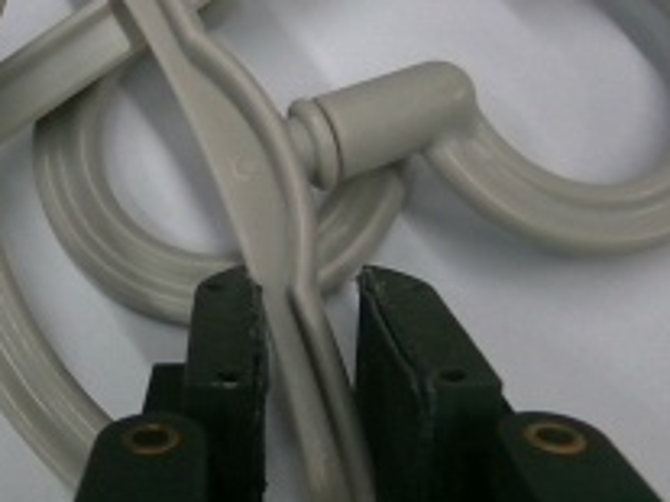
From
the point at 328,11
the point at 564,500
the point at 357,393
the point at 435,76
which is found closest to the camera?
the point at 564,500

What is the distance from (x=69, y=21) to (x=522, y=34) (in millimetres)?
78

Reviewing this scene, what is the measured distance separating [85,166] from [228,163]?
0.126 feet

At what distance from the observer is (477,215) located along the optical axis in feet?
0.397

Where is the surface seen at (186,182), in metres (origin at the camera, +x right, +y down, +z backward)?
(-0.025, -0.011, -0.118)

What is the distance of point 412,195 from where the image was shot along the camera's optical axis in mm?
120

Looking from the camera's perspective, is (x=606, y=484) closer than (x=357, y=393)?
Yes

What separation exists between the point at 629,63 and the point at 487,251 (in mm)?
43

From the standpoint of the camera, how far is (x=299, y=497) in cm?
9.0

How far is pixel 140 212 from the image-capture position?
11.6 cm

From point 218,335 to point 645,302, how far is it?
0.077m

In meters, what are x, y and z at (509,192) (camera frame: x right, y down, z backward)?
(0.027, -0.009, -0.114)

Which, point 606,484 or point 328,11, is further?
point 328,11

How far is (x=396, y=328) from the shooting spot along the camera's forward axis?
78mm

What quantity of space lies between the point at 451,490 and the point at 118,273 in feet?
0.216

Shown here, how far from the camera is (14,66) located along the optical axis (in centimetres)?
10.7

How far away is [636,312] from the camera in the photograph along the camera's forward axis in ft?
0.390

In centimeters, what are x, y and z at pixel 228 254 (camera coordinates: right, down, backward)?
(-1.8, 0.1, -11.5)

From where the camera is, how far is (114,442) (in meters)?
0.060

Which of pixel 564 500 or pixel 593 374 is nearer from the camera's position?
pixel 564 500

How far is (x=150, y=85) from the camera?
0.402ft

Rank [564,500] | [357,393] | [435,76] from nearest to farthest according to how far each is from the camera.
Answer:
[564,500] → [357,393] → [435,76]

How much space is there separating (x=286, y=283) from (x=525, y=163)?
4.9 centimetres
